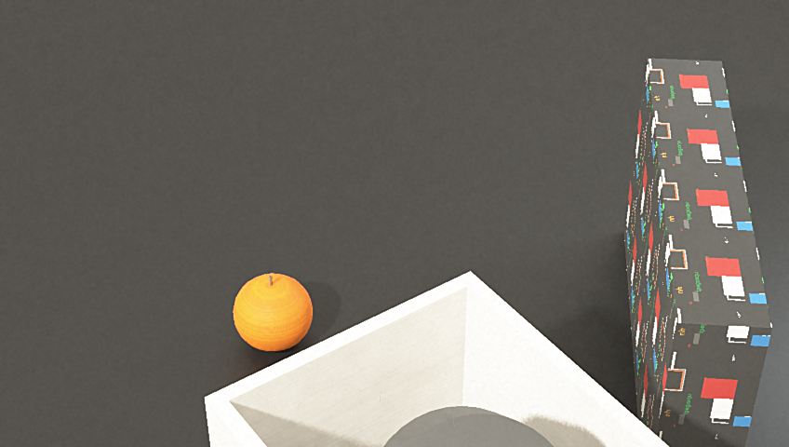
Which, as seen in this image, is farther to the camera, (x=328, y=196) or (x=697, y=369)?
(x=328, y=196)

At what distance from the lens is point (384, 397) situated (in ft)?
3.029

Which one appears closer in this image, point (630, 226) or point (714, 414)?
point (714, 414)

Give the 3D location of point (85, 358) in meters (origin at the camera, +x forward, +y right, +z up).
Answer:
(1.102, -0.245, -0.106)

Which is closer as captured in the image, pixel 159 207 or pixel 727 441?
pixel 727 441

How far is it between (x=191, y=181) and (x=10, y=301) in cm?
21.0

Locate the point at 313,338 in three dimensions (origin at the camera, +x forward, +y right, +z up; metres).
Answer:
(1.119, -0.065, -0.092)

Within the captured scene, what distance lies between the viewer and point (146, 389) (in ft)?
3.526

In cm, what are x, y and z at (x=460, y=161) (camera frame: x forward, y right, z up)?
(130.4, 6.1, 5.8)

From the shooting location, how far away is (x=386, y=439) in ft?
3.117

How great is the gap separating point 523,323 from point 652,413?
5.65 inches

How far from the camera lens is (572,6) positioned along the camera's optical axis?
1.526m

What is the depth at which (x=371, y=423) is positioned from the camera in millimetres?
930

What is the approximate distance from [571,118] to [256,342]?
1.440 feet

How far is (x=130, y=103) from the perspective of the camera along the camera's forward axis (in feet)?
4.526

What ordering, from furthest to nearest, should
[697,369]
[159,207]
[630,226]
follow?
[159,207]
[630,226]
[697,369]

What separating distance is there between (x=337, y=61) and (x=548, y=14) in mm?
245

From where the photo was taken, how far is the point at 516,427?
762mm

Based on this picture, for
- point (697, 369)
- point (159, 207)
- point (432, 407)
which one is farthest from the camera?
point (159, 207)

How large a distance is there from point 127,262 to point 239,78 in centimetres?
29.5

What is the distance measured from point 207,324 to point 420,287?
0.586 feet

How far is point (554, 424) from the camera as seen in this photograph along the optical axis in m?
0.884

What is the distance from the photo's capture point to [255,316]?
107.1 centimetres
